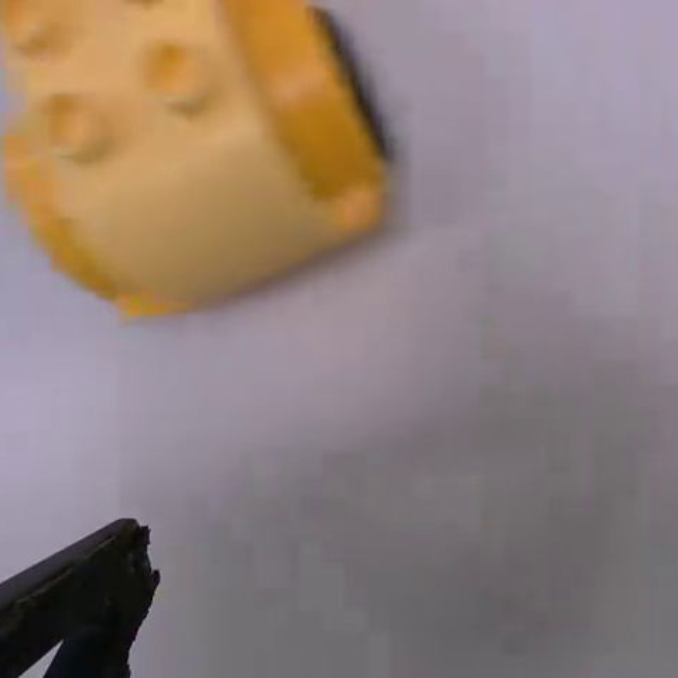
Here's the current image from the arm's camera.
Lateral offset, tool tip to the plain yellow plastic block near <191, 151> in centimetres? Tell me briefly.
Should be 3.1 centimetres to the left.

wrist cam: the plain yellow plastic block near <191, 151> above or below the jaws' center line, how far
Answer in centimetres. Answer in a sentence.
Offset is 6.4 centimetres up.

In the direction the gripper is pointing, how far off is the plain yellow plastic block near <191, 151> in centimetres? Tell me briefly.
Looks like 0.9 centimetres.

